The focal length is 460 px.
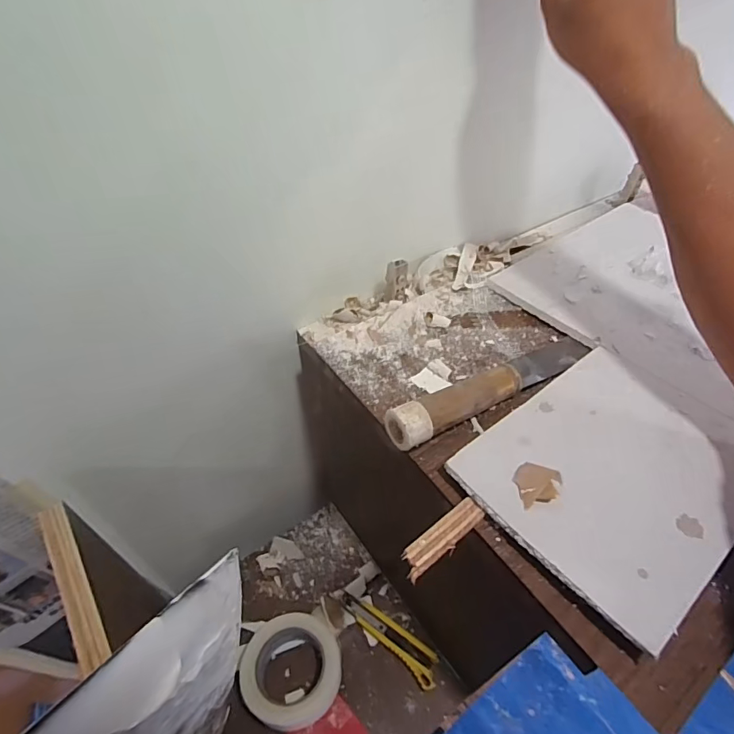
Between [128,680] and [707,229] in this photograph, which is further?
[707,229]

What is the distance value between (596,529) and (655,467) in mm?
81

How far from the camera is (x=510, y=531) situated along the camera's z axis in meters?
0.312

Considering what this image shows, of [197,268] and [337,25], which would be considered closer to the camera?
[337,25]

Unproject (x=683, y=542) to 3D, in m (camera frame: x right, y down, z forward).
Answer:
(0.216, 0.120, 0.298)

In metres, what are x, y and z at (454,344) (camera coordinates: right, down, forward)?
(0.090, -0.022, 0.464)

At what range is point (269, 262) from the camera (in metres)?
0.460

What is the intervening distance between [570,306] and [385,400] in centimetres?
23.4

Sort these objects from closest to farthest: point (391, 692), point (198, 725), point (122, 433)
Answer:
point (198, 725) → point (122, 433) → point (391, 692)

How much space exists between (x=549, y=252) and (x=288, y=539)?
54.6cm

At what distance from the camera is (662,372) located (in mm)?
417

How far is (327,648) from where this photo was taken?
21.65 inches

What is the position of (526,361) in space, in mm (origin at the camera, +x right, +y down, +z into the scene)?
(153, -5, 431)

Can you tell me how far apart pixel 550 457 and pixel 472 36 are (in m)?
0.374

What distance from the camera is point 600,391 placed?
15.61 inches

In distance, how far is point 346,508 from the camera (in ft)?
2.306

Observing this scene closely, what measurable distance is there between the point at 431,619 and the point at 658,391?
16.57 inches

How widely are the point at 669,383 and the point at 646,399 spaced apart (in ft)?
0.114

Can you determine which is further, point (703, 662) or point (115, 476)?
point (115, 476)

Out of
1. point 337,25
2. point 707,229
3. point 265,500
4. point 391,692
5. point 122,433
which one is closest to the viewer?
point 707,229

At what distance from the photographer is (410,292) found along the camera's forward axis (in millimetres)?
531

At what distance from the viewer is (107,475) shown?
0.497 m

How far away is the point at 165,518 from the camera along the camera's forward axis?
575 mm
